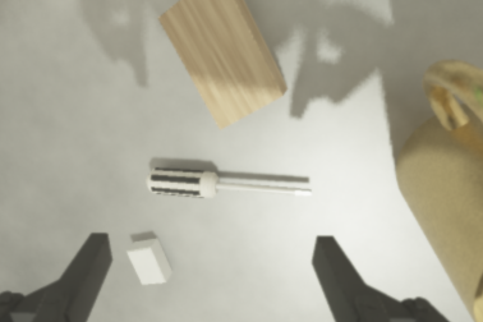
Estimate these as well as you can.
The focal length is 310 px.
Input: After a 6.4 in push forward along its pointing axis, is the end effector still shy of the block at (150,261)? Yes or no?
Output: no
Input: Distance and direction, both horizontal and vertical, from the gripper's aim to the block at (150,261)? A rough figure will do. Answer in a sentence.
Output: The offset is 2 in to the left and 4 in down.
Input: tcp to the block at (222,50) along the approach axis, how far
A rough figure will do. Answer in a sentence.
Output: The block at (222,50) is 3 in ahead.
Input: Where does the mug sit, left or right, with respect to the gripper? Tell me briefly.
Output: Right, that's it.
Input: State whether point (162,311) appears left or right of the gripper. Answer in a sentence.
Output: For point (162,311), it's left.
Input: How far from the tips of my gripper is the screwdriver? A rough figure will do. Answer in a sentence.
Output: Distance is 3 in.
